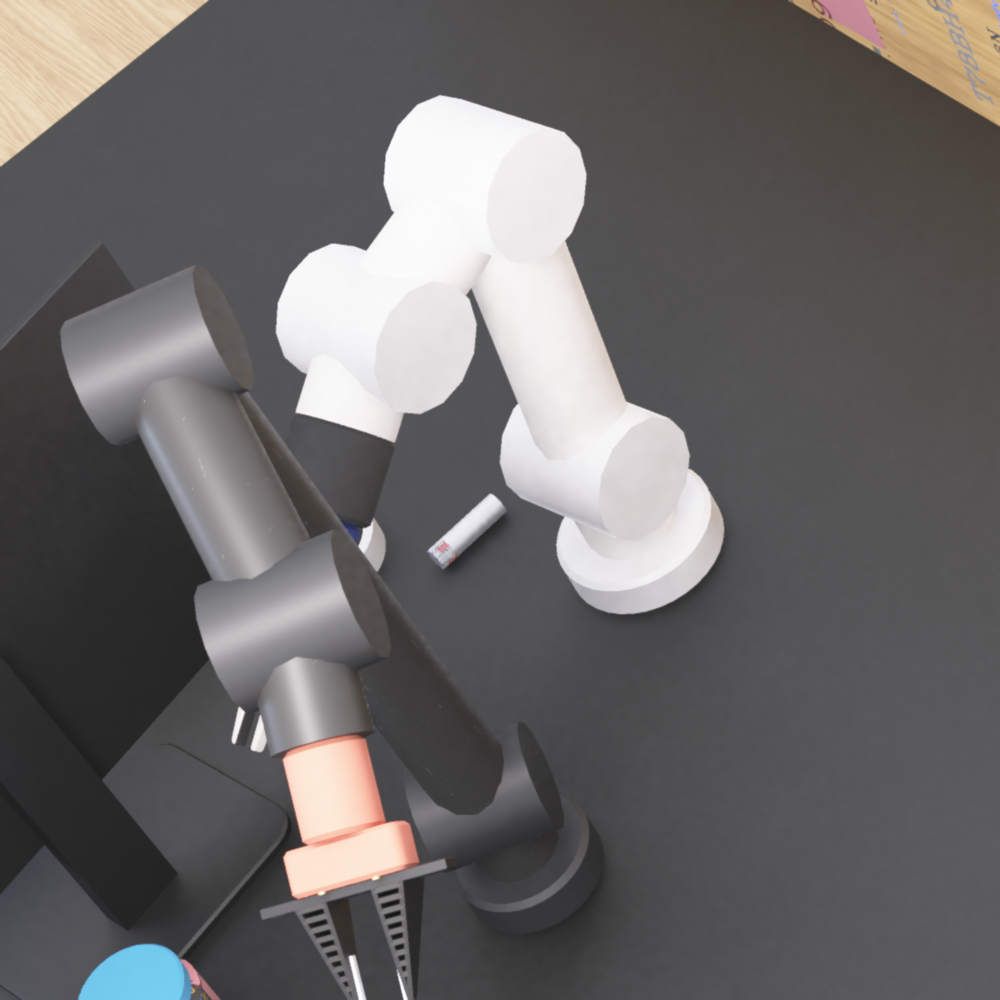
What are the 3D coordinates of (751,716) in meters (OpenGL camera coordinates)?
(0.173, -0.149, -2.396)

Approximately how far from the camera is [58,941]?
8.224 ft

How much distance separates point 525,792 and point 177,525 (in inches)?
13.29

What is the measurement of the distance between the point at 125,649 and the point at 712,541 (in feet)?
1.40

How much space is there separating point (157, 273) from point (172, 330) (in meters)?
1.07

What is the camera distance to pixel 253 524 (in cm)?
190.4

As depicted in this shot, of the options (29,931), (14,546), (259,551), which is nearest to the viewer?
(259,551)

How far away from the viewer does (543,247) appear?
2.29 metres

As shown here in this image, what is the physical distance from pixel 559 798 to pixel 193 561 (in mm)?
323

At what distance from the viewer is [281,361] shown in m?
2.84

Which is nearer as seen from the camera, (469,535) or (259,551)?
(259,551)

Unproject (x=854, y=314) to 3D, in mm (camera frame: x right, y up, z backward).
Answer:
(266, 139, -2608)

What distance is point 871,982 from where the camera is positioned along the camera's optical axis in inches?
87.16

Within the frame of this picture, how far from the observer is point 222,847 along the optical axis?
2.50 metres

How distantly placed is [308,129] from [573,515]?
2.311 feet

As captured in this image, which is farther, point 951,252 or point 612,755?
point 951,252

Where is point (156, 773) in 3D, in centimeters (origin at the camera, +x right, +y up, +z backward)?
(-25.5, -20.3, -257.7)

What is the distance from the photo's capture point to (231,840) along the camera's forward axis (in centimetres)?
250.2

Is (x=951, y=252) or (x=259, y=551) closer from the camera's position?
(x=259, y=551)

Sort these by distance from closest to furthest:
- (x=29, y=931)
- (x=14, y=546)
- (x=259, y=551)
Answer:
(x=259, y=551)
(x=14, y=546)
(x=29, y=931)

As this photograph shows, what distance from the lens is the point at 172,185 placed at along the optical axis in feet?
10.01

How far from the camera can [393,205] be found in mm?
2315

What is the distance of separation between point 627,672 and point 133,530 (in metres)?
0.36
